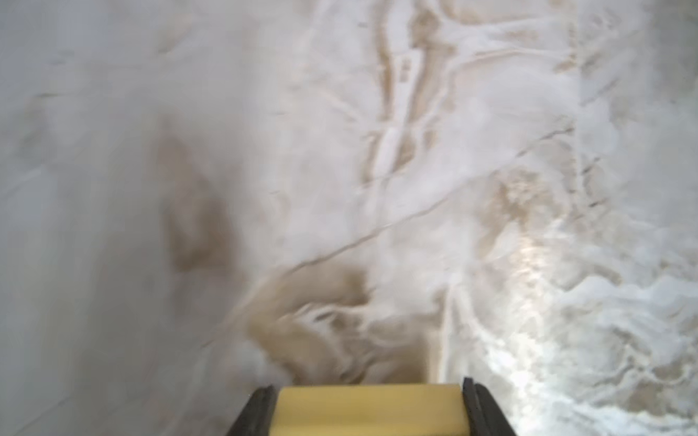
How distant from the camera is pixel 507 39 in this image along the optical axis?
13.3cm

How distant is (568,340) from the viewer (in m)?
0.118

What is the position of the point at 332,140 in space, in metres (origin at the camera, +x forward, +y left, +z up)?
(0.132, 0.006, 0.027)

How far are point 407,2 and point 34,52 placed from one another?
0.147 meters

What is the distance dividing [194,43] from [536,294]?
0.155 m

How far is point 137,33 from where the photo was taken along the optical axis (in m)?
0.141

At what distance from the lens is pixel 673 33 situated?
12.9cm

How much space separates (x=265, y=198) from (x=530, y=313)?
0.331ft

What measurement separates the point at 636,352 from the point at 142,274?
174 millimetres

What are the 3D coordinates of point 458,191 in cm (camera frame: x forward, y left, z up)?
(12.6, -4.0, 0.9)

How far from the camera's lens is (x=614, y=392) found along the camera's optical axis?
116 mm

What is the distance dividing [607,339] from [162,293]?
155 mm

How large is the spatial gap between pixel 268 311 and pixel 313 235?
0.094ft

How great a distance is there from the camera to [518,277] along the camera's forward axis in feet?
0.398

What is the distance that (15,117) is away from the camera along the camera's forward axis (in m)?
0.140

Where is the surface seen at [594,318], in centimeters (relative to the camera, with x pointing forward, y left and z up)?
(11.9, -8.6, -3.3)

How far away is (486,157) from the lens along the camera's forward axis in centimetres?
12.7

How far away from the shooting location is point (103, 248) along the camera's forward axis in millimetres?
132
